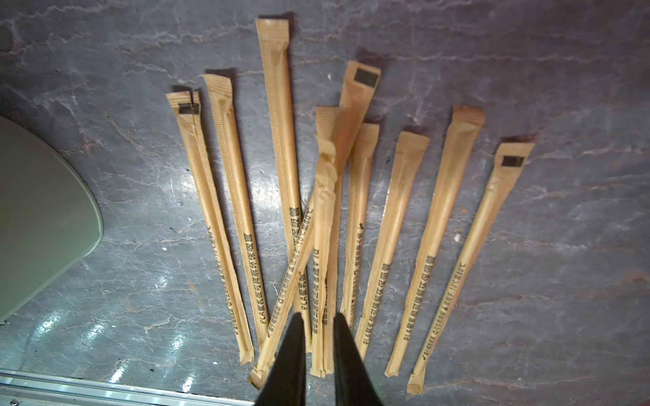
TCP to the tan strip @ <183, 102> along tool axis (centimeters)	6
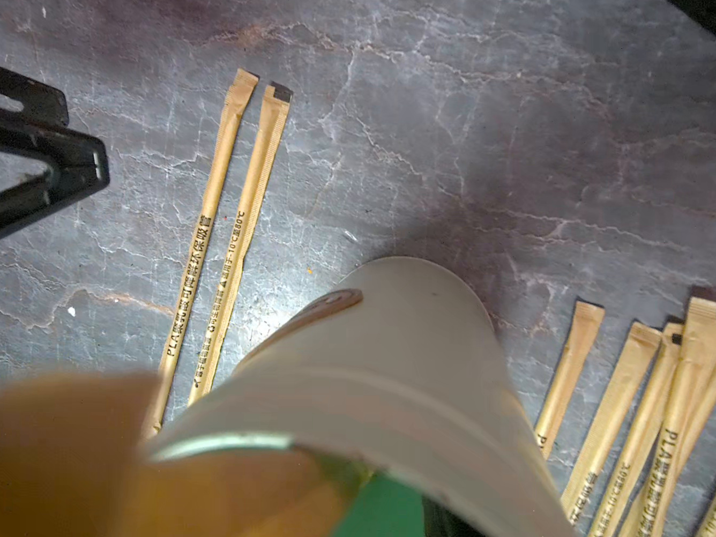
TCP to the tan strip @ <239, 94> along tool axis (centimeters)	16
